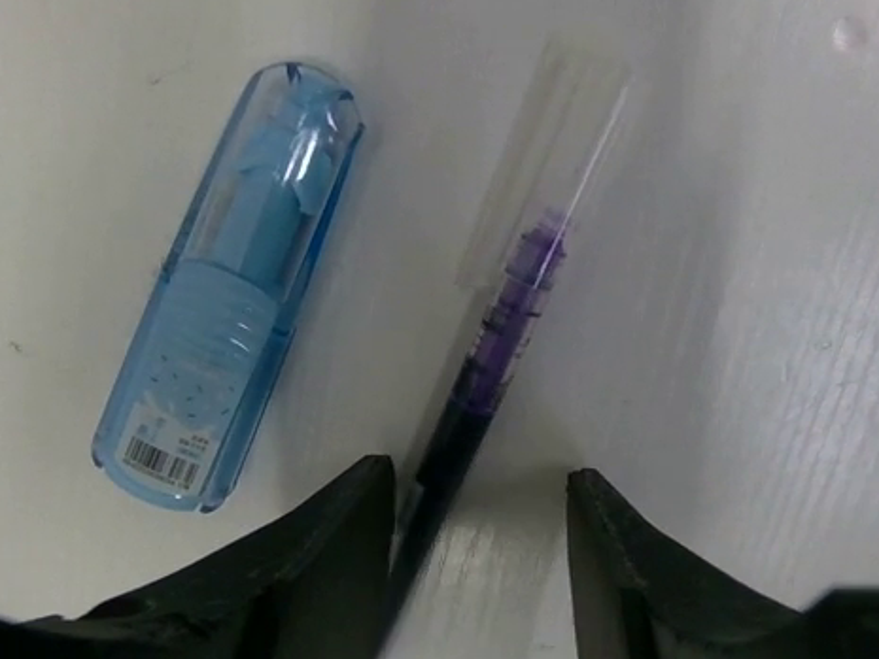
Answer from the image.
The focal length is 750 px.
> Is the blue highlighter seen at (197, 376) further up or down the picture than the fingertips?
Up.
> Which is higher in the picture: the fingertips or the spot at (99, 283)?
The spot at (99, 283).
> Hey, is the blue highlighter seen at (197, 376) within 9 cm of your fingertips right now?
Yes.
